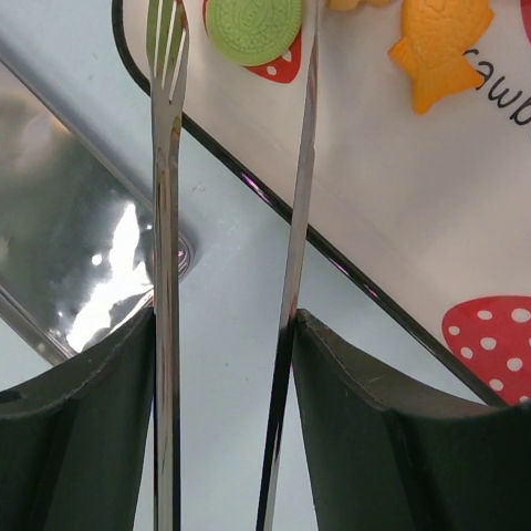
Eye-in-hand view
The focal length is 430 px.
Reading this photo left to right like a line of text, which comes first, the orange fish-shaped biscuit at x=439, y=28 or the green round biscuit at x=252, y=32? Answer: the green round biscuit
If you stood behind the lens, would the green round biscuit at x=252, y=32 be on your right compared to the orange fish-shaped biscuit at x=439, y=28? Answer: no
